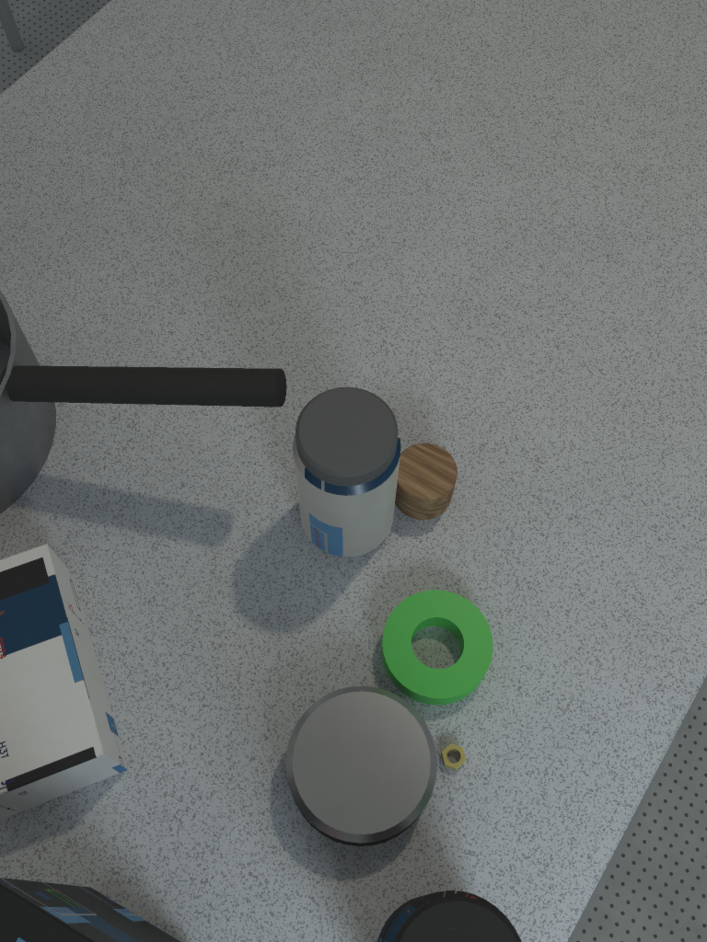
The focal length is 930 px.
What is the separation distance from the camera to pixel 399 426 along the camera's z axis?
0.649m

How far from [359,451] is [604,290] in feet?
0.982

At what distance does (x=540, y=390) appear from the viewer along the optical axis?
662 millimetres

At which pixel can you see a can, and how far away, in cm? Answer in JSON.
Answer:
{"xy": [361, 765], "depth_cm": 51.6}

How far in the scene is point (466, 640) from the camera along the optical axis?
1.848ft

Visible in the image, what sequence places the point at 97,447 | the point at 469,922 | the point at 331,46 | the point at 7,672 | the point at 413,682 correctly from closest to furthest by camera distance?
the point at 469,922 < the point at 7,672 < the point at 413,682 < the point at 97,447 < the point at 331,46

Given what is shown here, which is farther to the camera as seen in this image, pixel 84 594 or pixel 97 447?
pixel 97 447

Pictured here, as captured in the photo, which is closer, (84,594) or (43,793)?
(43,793)

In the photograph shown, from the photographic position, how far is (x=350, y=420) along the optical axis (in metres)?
0.510

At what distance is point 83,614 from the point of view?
0.584 meters

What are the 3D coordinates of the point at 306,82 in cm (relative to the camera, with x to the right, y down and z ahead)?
(-4.0, -33.2, 79.2)

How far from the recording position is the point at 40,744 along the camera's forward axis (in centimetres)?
49.5

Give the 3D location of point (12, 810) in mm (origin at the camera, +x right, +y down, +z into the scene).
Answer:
(-194, 193, 527)

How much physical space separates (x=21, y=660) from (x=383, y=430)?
237 millimetres

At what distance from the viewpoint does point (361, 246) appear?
717 millimetres

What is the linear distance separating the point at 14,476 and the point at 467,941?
39.3 cm

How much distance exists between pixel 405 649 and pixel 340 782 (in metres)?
0.090

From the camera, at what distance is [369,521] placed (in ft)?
1.816
